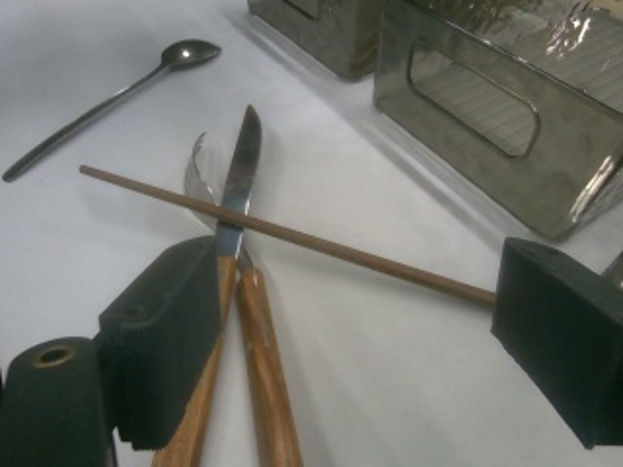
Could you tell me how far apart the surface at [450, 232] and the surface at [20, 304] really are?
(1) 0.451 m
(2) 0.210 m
2
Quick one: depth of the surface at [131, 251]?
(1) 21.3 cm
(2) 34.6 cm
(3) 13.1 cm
1
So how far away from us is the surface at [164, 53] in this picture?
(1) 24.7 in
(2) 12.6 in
2
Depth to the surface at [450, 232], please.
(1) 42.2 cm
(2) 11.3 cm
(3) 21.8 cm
3
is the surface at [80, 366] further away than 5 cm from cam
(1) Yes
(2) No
1
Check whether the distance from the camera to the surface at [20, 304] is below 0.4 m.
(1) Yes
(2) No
1
